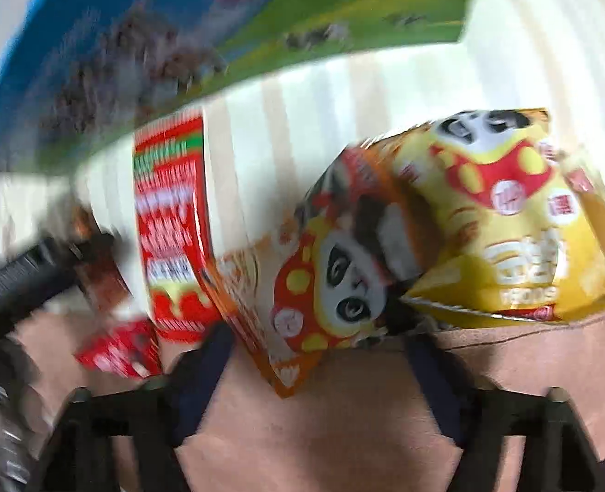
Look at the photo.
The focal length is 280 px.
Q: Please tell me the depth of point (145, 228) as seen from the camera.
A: About 6.2 inches
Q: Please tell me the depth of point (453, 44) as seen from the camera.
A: About 3.5 inches
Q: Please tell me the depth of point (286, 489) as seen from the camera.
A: About 5.9 inches
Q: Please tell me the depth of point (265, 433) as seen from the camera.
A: About 5.9 inches
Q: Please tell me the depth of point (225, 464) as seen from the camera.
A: About 6.5 inches
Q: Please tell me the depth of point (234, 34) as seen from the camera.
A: About 3.3 inches
